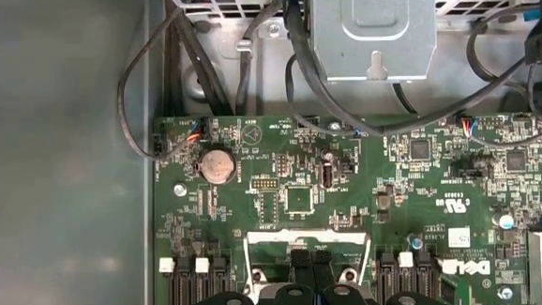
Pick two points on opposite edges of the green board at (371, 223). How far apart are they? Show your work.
Actual size ≈ 22.6 cm
Endpoints: (154, 212), (527, 232)
Size in the image = √((527 − 154)² + (232 − 212)²) = 374 px
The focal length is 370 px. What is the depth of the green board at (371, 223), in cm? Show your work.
Depth = focal length × actual size / size in the image = 370 × 22.6 / 374 = 22.4 cm
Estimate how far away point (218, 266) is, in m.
0.215
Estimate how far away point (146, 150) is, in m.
0.219
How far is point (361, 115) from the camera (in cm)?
22.8
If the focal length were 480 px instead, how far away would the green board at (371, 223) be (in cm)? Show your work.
Depth = focal length × actual size / size in the image = 480 × 22.6 / 374 = 29.0 cm
